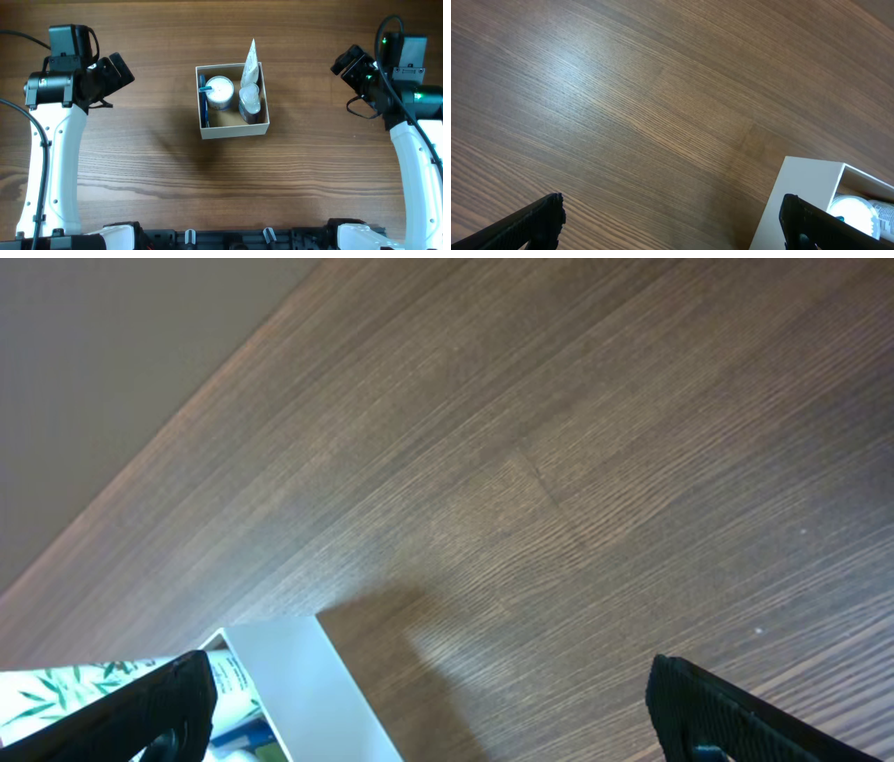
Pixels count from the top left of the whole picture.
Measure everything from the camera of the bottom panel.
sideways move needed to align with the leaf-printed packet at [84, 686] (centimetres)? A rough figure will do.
left by 19 cm
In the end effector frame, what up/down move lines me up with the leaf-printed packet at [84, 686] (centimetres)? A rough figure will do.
down by 11 cm
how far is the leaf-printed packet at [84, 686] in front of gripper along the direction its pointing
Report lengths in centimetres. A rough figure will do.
10 cm
